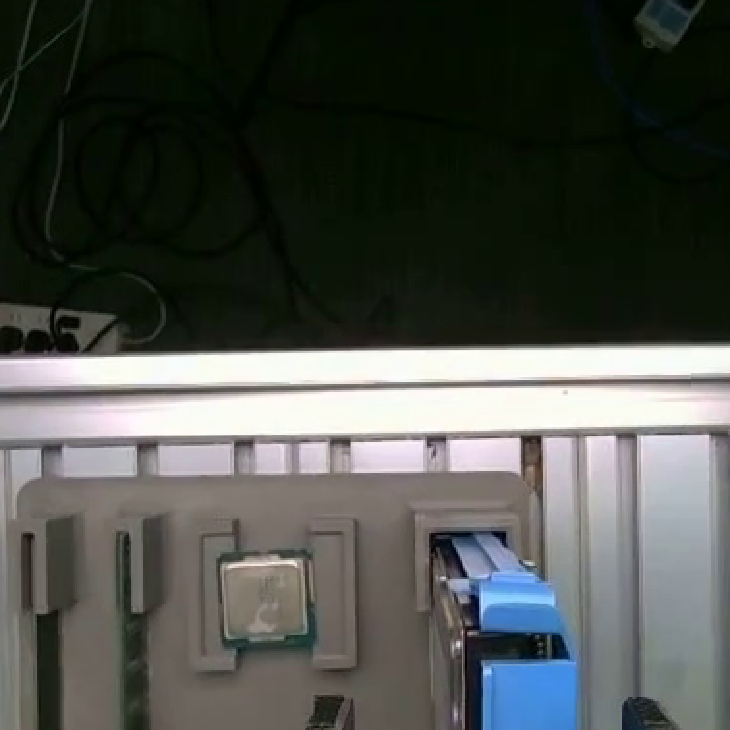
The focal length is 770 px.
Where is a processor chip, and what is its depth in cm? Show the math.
Location: (265, 588)
Edges: (262, 554), (268, 644)
Size in pixels = sqrt((268 - 262)**2 + (644 - 554)**2) = 90 px
Physical size ~ 3.5 cm
Depth = focal length * physical size / size in pixels = 770 * 3.5 / 90 = 29.9 cm
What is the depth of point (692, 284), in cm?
116.4
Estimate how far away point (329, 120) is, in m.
1.145
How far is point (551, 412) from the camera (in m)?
0.320
